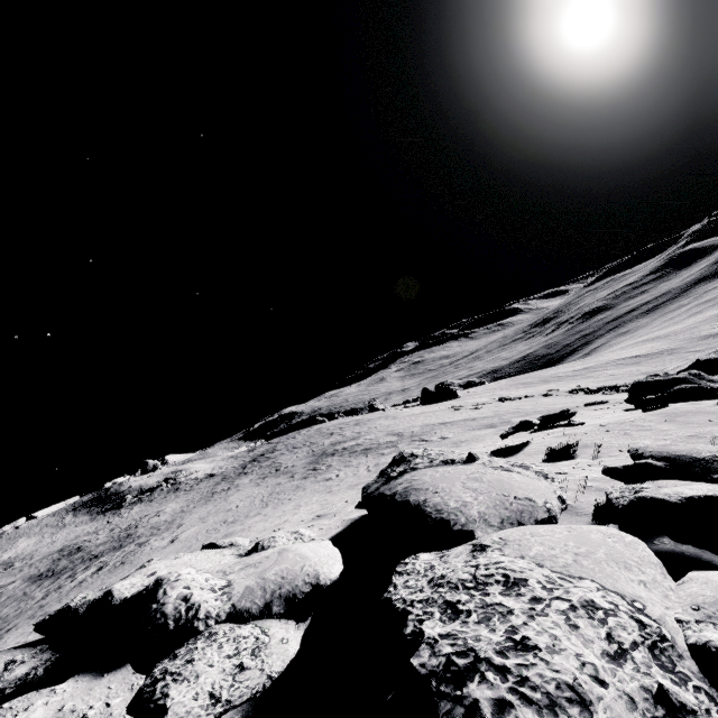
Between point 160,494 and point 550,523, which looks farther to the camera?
point 160,494

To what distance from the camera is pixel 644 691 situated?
42.5 inches

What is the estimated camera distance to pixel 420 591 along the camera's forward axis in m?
1.69

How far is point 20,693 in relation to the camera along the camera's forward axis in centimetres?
181

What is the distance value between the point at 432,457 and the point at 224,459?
2921 inches

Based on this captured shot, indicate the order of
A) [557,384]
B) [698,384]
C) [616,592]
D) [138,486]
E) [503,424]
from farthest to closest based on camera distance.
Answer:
1. [138,486]
2. [557,384]
3. [503,424]
4. [698,384]
5. [616,592]

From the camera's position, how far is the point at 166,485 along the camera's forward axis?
56375 millimetres

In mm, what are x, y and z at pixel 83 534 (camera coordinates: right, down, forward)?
(-33373, 21274, 43500)

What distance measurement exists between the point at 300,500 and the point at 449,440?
748 centimetres

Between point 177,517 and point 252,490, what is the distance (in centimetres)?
762

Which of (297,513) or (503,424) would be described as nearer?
(297,513)

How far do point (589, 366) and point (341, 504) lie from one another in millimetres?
52732

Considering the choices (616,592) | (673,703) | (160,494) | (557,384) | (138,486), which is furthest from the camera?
(138,486)

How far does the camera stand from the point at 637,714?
1.01m

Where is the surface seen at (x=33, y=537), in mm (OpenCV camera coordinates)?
(-45220, 24828, 49812)

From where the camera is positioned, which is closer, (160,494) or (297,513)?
(297,513)

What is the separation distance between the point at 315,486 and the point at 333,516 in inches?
420

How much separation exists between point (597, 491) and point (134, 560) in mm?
19845

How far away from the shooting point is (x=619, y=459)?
593 cm

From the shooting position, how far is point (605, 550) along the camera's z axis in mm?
1874

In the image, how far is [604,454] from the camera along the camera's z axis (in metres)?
6.61

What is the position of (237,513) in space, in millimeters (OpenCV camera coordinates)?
(-6172, 7822, 18203)

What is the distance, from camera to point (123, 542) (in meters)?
26.4
